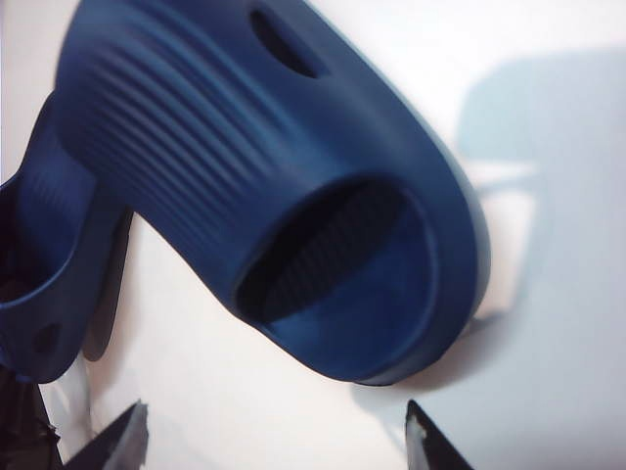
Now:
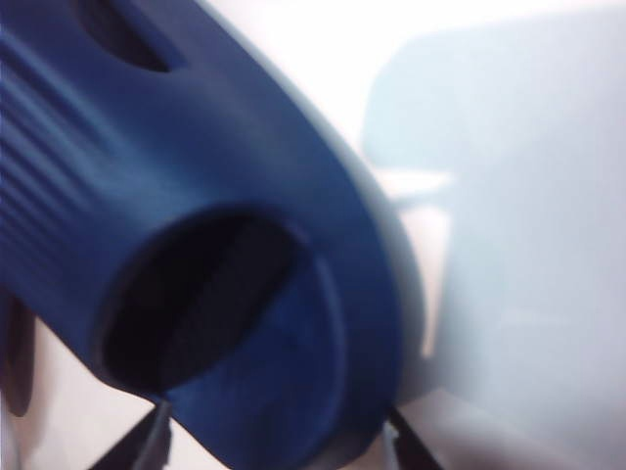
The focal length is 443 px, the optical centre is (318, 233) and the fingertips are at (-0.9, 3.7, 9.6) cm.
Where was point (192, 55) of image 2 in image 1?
[331, 66]
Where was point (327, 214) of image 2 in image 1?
[430, 191]
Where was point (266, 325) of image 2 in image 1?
[364, 272]
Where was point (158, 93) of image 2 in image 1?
[313, 93]
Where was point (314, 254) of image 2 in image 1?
[421, 214]
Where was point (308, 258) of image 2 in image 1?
[416, 218]
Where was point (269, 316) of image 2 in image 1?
[368, 266]
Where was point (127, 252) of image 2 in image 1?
[290, 204]
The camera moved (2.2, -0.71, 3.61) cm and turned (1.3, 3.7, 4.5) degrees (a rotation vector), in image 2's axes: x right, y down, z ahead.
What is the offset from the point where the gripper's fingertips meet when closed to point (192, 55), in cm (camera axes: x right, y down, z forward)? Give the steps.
In image 1: (331, 66)
Lens distortion: small
With the camera's turn undone = (331, 66) rotated by (-1.3, -3.7, -4.5) degrees = (290, 78)
Disparity in x = 290 - 192 = 98 px
Pixels from centre = 290 - 318 = -28 px
Depth = (focal length * move right - pixels from centre * move ahead) / disparity = (443 * 2.2 - (-28) * 3.61) / 98 = (974.6 - (-101.08)) / 98 = 1075.68 / 98 = 11.0 cm
Right of the camera = (x - centre x) * depth / focal length = (192 - 318) * 11.0 / 443 = -3.1 cm
Down from the camera = (y - centre y) * depth / focal length = (55 - 233) * 11.0 / 443 = -4.4 cm
From the fingertips = (right, down, depth) - fingertips = (-3.1, -4.4, 11.0) - (-0.9, 3.7, 9.6) = (-2.2, -8.1, 1.4) cm
Would closing now pinch that exact spot? no
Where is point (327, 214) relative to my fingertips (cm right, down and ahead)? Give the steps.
In image 1: (430, 191)
Lens distortion: small
With the camera's turn undone = (430, 191) rotated by (-1.3, -3.7, -4.5) degrees = (397, 194)
Disparity in x = 397 - 327 = 70 px
Pixels from centre = 397 - 318 = 79 px
Depth = (focal length * move right - pixels from centre * move ahead) / disparity = (443 * 2.2 - 79 * 3.61) / 70 = (974.6 - 285.19) / 70 = 689.41 / 70 = 9.8 cm
Right of the camera = (x - centre x) * depth / focal length = (327 - 318) * 9.8 / 443 = 0.2 cm
Down from the camera = (y - centre y) * depth / focal length = (214 - 233) * 9.8 / 443 = -0.4 cm
From the fingertips = (right, down, depth) - fingertips = (0.2, -0.4, 9.8) - (-0.9, 3.7, 9.6) = (1.1, -4.1, 0.2) cm
Would closing now pinch that exact spot? no
